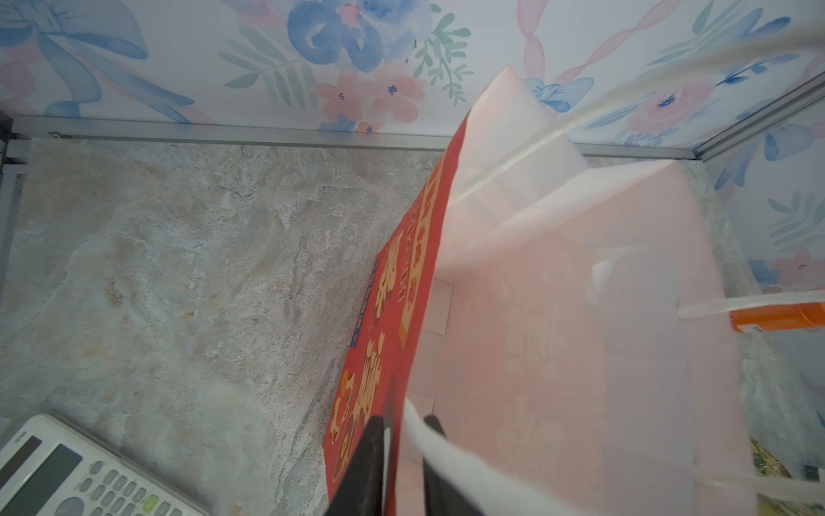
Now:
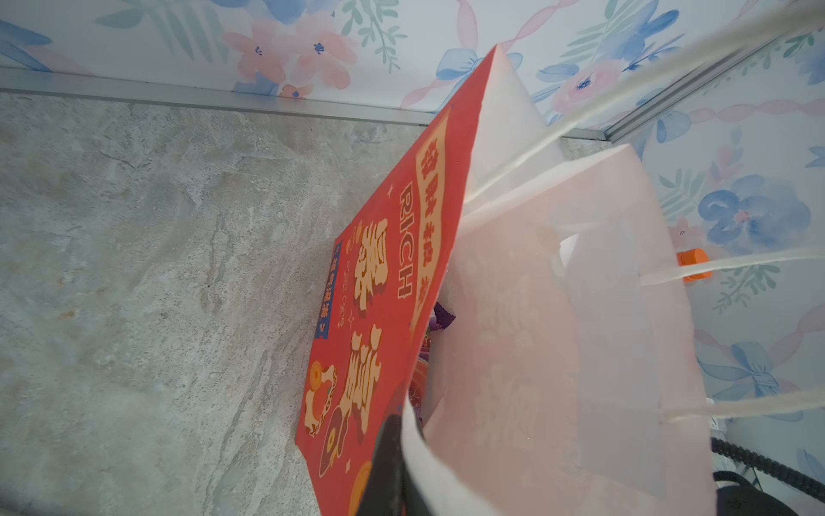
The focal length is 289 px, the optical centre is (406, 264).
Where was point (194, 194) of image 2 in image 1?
[284, 219]
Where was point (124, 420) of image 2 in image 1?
[222, 406]
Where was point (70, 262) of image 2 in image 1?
[194, 273]
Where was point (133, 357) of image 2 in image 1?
[231, 354]
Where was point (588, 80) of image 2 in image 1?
[672, 97]
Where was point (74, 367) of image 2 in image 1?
[191, 357]
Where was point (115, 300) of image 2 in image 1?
[222, 305]
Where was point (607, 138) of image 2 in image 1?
[697, 157]
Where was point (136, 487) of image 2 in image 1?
[227, 464]
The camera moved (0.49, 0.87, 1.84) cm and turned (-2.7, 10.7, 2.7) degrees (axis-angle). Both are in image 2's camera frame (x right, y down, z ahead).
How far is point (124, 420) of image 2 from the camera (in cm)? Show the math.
Match in image 1: (222, 406)
Lens distortion: small, but non-square pixels can throw off triangulation
Depth ≈ 23.9 cm
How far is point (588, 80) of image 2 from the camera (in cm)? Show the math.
Match in image 1: (672, 97)
Lens distortion: small, but non-square pixels can throw off triangulation
Depth ≈ 53.6 cm
